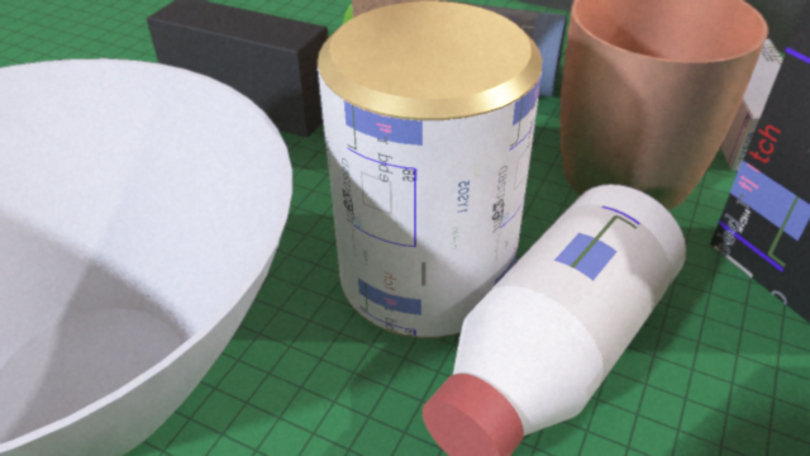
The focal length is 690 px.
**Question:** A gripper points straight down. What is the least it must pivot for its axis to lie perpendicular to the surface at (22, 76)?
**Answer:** 70 degrees.

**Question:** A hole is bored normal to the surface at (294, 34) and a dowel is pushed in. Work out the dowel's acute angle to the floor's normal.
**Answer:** 0 degrees.

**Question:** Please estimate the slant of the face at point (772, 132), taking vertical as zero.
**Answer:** 0 degrees.

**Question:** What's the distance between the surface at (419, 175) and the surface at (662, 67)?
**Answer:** 4.7 inches.

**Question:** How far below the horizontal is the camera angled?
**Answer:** 42 degrees.

